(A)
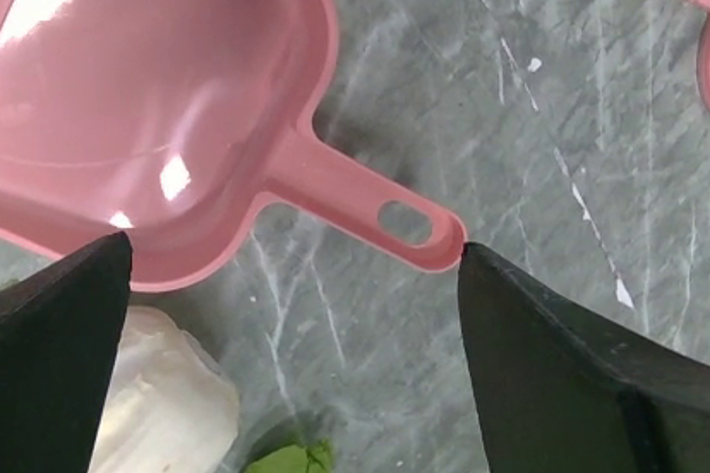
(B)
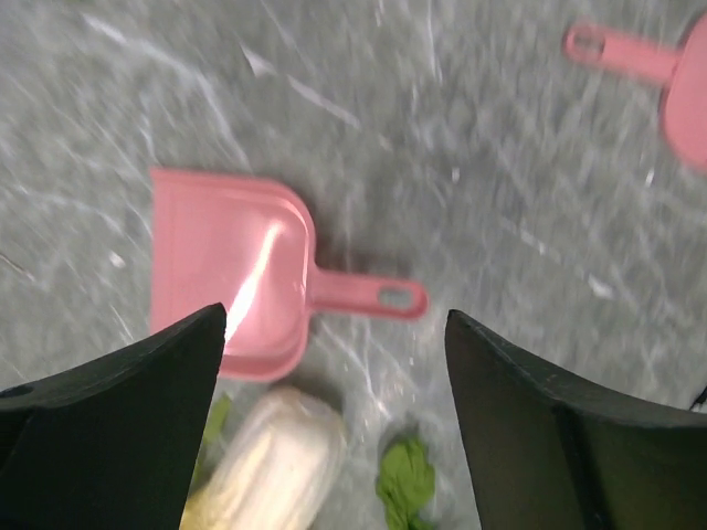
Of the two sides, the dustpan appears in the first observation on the left.
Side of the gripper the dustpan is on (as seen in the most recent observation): left
